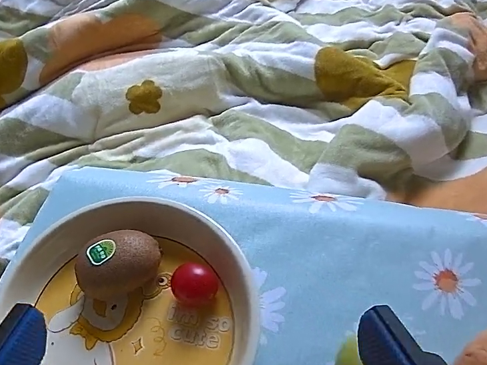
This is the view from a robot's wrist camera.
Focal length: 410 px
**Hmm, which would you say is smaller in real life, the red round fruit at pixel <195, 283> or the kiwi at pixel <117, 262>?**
red round fruit

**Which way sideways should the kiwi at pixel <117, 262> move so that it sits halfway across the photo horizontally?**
right

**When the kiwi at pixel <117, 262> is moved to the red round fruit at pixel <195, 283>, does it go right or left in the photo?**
right

